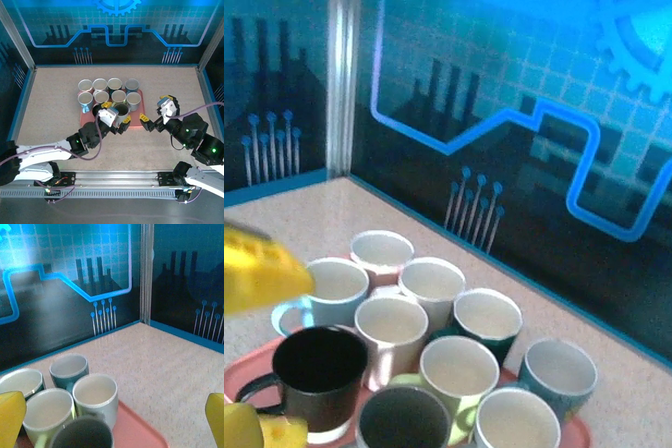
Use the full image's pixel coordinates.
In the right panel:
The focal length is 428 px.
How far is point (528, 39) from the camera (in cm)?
65.1
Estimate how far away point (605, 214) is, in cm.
67.3
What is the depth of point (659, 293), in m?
0.664
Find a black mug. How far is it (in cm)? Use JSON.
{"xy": [320, 376], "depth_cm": 46.0}
